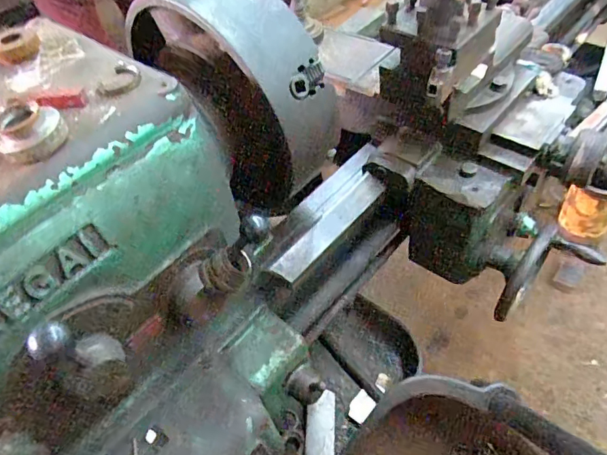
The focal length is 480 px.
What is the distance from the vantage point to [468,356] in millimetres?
1316

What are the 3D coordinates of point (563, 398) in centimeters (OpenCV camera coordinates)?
(64.9, 42.7, 119.8)

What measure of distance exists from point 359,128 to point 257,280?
0.327 metres

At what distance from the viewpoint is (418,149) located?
0.718 metres

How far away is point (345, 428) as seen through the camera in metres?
0.829

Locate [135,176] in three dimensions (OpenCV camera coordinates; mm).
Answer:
(-155, -47, 449)

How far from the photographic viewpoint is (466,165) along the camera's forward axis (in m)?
0.708

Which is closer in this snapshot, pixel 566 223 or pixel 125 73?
pixel 125 73

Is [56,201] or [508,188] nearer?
[56,201]

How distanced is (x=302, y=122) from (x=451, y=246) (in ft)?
1.067

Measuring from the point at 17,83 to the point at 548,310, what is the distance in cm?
136.6

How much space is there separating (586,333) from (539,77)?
2.759 ft

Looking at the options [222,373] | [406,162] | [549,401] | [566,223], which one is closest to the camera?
[222,373]

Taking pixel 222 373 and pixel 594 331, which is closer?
pixel 222 373

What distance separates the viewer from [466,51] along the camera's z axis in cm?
63.9

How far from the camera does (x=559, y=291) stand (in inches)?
54.35

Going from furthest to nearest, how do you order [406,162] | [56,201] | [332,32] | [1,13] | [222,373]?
[1,13], [332,32], [406,162], [222,373], [56,201]

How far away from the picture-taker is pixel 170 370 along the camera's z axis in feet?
2.003

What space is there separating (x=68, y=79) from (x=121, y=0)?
1.304 m

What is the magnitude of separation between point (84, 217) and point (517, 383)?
118.7 cm

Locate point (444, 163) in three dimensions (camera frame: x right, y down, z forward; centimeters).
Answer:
(20.9, -9.5, 71.3)

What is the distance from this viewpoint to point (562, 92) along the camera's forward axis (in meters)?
0.784

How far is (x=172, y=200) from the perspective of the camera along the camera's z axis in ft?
1.603
